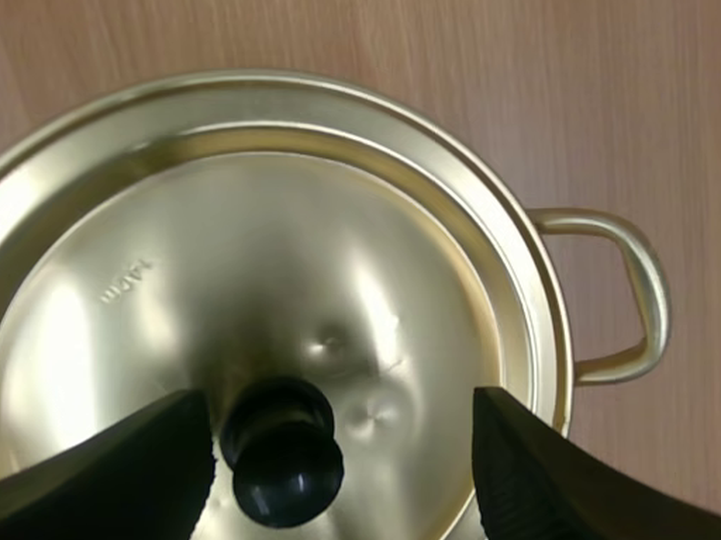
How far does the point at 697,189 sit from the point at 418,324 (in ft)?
0.612

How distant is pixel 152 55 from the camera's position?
0.629ft

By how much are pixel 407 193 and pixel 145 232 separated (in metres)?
0.066

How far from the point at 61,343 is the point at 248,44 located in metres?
0.121

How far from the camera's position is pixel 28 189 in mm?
122

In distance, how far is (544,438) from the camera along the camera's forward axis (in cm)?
9.3

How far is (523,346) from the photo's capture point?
0.500 ft

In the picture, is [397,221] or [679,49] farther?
[679,49]

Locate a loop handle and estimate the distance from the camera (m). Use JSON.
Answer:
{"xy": [625, 301], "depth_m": 0.249}

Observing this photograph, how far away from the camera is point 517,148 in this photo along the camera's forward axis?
0.747ft

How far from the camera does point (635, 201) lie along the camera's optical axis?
0.244 metres

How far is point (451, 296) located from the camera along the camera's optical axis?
15.1cm

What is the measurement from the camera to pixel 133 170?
131 millimetres

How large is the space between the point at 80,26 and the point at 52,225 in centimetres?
9.5

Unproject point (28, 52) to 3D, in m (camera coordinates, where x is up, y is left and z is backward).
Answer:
(0.070, 0.107, -0.183)

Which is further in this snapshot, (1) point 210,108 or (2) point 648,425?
(2) point 648,425

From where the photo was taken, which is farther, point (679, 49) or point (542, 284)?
point (679, 49)

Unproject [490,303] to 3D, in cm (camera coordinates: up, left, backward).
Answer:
(-0.9, -3.7, -15.2)
